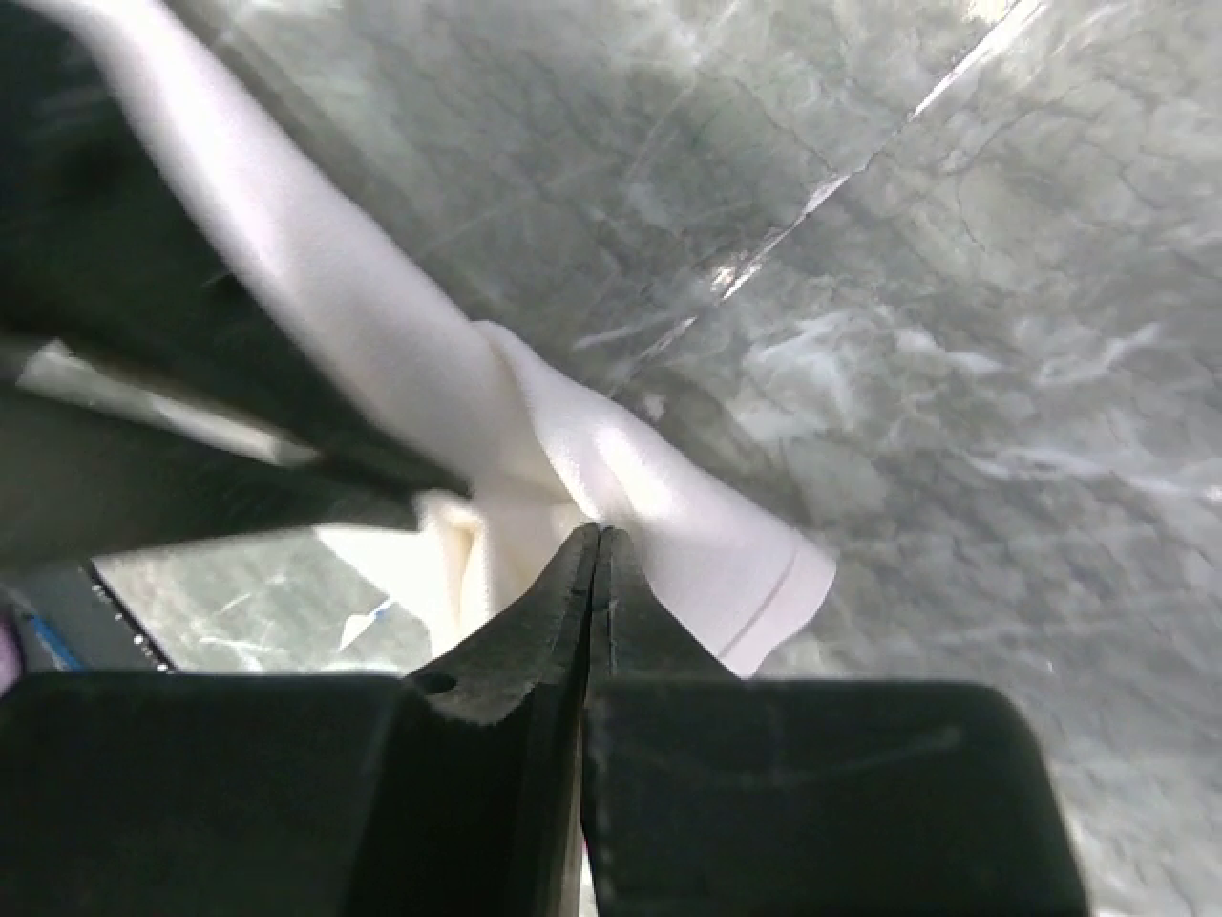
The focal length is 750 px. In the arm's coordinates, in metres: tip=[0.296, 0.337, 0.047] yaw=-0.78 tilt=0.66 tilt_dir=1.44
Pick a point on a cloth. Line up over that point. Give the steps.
Cloth: pixel (554, 457)
Spot straight below the gripper: (633, 515)
Gap right in the picture ≈ -0.020 m
Gap up in the picture ≈ 0.010 m
Picture right, in the arm's axes = (cos(yaw), sin(yaw)) = (cos(-0.78), sin(-0.78)) = (0.711, -0.703)
Picture up, in the arm's axes = (-sin(yaw), cos(yaw)) = (0.703, 0.711)
Move = gap right × picture right + gap up × picture up = -0.020 × (0.711, -0.703) + 0.010 × (0.703, 0.711) = (-0.007, 0.021) m
Target = tip + move = (0.296, 0.337) + (-0.007, 0.021) = (0.289, 0.358) m
Length of the move = √((-0.007)² + 0.021²) = 0.022 m
Lined up already (within 0.02 m)? 0.022 ≥ 0.02, so no
